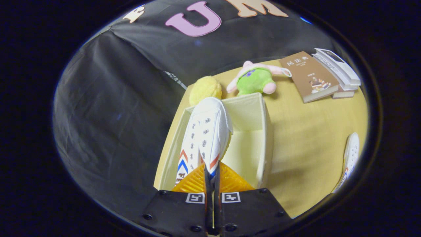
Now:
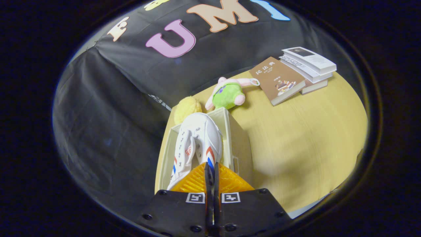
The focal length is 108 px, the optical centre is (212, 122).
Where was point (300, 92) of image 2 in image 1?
[331, 96]
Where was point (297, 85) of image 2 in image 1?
[331, 88]
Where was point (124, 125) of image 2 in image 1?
[133, 102]
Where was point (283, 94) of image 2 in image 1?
[317, 93]
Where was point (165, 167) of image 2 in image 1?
[172, 155]
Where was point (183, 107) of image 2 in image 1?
[200, 86]
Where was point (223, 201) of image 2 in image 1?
on the gripper
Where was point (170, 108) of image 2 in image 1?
[186, 87]
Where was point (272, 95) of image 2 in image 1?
[305, 92]
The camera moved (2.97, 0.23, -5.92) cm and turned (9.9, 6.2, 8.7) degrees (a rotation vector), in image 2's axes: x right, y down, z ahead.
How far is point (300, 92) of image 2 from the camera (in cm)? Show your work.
Match in image 1: (331, 96)
Lens distortion: too large to triangulate
Depth ≈ 30.5 cm
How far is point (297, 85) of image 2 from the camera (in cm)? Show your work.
Match in image 1: (331, 88)
Lens distortion: too large to triangulate
Depth ≈ 27.0 cm
